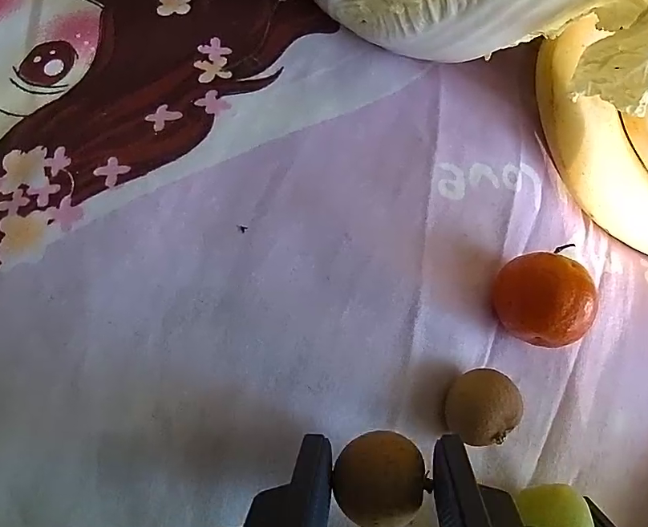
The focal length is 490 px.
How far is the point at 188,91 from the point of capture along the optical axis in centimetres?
15.3

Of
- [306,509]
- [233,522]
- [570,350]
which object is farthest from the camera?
[570,350]

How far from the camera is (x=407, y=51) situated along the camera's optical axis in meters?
0.175

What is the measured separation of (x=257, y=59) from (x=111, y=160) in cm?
6.3

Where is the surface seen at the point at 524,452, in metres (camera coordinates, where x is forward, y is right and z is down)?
(0.157, 0.072, 0.067)

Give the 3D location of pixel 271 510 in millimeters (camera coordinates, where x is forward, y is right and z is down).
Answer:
(89, -11, 49)

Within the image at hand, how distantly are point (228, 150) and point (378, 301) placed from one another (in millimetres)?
67

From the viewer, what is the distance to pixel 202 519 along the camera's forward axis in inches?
4.66

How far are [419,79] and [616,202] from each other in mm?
102

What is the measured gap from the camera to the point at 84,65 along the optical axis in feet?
0.472

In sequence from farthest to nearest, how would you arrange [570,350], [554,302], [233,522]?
1. [570,350]
2. [554,302]
3. [233,522]

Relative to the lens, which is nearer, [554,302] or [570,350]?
[554,302]

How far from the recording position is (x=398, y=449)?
0.114 metres

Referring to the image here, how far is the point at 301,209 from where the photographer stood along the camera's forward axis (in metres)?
0.153

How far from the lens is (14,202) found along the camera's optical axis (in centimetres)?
12.6

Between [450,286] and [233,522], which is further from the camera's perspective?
[450,286]

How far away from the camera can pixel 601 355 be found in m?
0.180

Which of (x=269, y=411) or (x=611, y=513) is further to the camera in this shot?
(x=611, y=513)

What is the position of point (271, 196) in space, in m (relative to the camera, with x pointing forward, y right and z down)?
(0.151, -0.016, -0.021)

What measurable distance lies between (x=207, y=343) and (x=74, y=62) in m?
0.107

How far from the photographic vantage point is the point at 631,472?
17.0 centimetres

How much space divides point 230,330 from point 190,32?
0.107 m

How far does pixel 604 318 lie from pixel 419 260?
3.77 inches
